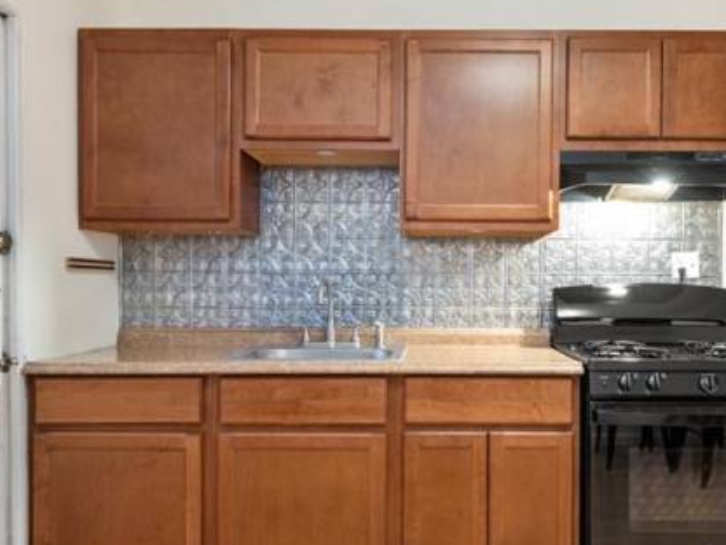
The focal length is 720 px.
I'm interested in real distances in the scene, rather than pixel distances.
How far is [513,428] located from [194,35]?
1.79 metres

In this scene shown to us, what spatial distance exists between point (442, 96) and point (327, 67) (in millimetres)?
429

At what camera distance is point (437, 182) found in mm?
2617

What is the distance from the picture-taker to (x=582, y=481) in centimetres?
226

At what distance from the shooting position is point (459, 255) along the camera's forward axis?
297cm

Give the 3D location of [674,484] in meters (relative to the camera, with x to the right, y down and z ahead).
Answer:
(0.97, 0.66, 2.13)

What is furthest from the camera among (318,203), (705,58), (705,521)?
(318,203)

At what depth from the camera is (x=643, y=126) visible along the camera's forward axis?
2.54 m

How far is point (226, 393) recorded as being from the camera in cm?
234

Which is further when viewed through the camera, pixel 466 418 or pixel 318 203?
pixel 318 203

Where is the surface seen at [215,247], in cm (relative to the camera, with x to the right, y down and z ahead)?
(-60, -10, 304)

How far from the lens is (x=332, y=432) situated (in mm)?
2312

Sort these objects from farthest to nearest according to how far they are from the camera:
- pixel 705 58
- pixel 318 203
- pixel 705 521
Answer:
1. pixel 318 203
2. pixel 705 58
3. pixel 705 521

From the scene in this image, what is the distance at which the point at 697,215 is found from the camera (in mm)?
2902

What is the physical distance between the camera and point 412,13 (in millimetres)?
2988

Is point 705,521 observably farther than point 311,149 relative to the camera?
No

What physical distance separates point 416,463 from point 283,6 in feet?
6.35

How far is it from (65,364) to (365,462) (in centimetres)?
100

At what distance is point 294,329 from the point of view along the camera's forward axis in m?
2.98

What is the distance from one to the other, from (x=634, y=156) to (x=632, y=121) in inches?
5.0

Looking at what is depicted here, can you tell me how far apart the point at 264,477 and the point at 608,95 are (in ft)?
5.88

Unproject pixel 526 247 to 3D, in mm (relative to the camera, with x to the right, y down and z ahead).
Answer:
(686, -104, 2953)

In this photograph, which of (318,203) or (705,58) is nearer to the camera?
(705,58)
